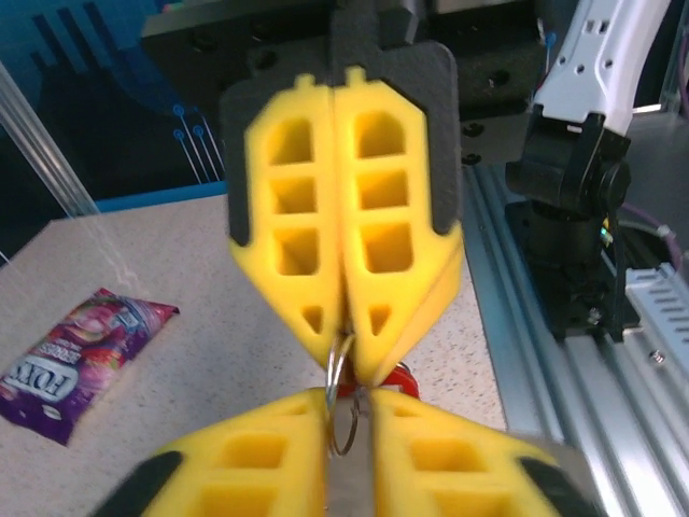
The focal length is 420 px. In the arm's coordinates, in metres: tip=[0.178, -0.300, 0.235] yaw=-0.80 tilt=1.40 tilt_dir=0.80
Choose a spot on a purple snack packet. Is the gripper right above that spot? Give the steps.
Purple snack packet: at (76, 360)
Going straight down, the gripper lands at: (350, 411)
Error right in the picture ≈ -0.318 m
Error up in the picture ≈ 0.214 m
Picture right, in the arm's axes = (cos(yaw), sin(yaw)) = (cos(-0.80), sin(-0.80)) = (0.697, -0.717)
Picture up, in the arm's axes = (-sin(yaw), cos(yaw)) = (0.717, 0.697)
Move = error right × picture right + error up × picture up = -0.318 × (0.697, -0.717) + 0.214 × (0.717, 0.697) = (-0.068, 0.377) m
Goal = tip + move = (0.178, -0.300) + (-0.068, 0.377) = (0.110, 0.077) m
Distance to move = √((-0.068)² + 0.377²) = 0.383 m
Lined up (within 0.02 m)? 0.383 ≥ 0.02, so no
